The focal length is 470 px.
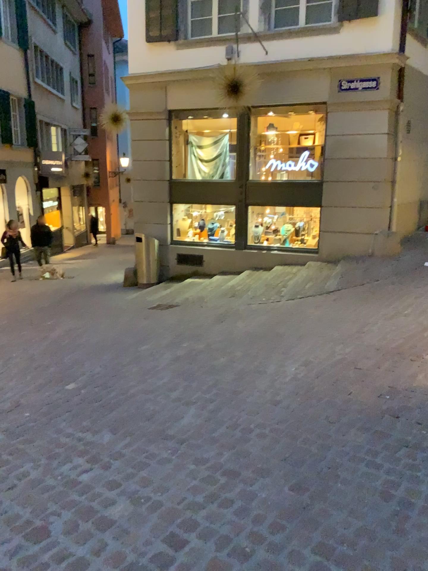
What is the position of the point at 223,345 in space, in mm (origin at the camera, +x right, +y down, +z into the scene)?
(97, 655, 4656)

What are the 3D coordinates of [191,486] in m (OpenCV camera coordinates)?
(-0.10, 1.01, 2.31)

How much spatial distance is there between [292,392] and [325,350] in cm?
103

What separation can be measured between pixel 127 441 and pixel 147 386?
891 millimetres

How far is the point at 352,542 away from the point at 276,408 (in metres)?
1.27

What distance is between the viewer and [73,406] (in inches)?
132

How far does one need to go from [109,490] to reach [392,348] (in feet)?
9.55

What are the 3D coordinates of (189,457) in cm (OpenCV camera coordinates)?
(-13, 97, 259)

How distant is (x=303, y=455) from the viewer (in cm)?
257

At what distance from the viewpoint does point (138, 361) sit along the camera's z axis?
4316mm

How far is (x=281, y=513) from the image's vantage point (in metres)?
2.09

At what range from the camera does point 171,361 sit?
4.25 m

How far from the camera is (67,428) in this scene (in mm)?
3002

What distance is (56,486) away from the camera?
235 cm

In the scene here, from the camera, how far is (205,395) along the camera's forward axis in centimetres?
344

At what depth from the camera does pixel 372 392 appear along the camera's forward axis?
333 centimetres

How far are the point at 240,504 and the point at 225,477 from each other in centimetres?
23
